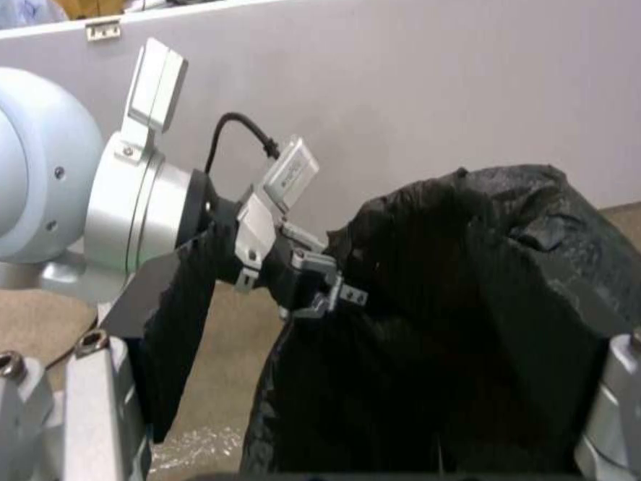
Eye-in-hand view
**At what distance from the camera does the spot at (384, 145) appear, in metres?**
0.630 m

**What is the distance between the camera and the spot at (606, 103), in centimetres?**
65.7 cm

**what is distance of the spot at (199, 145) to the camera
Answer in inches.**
22.9 in

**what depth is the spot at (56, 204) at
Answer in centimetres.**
22.1 cm

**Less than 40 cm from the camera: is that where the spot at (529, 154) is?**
No

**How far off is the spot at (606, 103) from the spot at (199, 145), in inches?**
29.2 in

